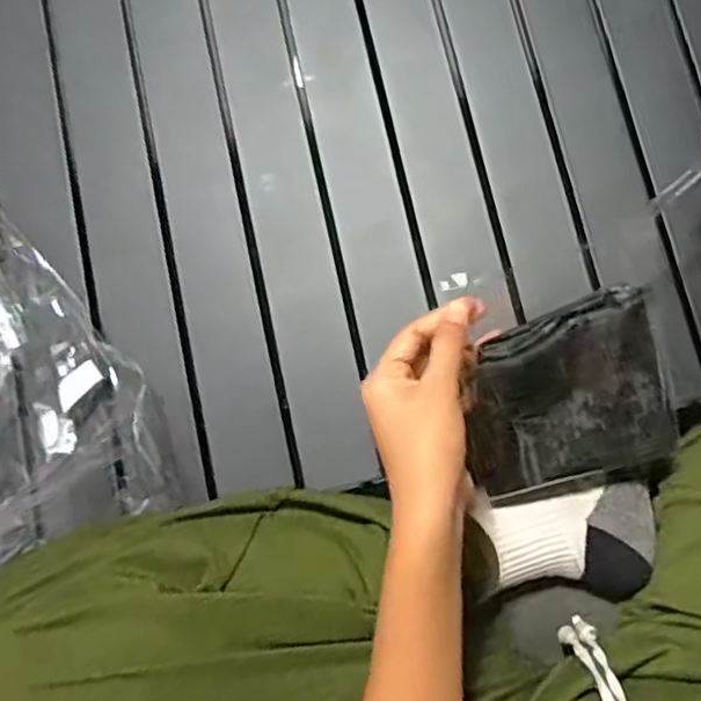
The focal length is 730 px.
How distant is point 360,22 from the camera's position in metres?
0.561

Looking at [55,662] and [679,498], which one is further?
[679,498]

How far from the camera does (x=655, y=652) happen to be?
1.477 feet

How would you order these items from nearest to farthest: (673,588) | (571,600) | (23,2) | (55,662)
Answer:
(55,662) → (673,588) → (571,600) → (23,2)

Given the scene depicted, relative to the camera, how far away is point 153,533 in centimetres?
44.3

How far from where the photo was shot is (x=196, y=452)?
53.0 centimetres

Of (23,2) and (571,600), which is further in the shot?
(23,2)

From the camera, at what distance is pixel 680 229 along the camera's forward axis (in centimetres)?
49.5

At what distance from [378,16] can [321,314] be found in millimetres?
238

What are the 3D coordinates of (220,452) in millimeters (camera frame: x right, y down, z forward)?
(-85, 69, 525)

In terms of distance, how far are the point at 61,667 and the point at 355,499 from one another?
185 millimetres

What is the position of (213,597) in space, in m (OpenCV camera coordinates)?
(-0.074, 0.138, 0.434)

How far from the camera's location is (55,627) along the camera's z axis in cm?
40.7

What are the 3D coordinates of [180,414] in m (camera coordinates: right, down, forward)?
(-0.114, 0.043, 0.534)

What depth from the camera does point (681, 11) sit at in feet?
1.728

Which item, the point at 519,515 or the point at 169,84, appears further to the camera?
the point at 169,84

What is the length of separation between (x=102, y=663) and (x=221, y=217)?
29.3 cm

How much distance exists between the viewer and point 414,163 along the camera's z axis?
1.758 feet

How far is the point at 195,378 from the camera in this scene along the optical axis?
536mm

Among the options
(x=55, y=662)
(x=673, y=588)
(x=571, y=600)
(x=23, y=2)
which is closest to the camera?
(x=55, y=662)

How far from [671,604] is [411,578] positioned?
22.5 centimetres

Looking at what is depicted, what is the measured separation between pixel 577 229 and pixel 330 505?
25.9cm

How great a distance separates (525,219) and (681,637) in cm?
30.1
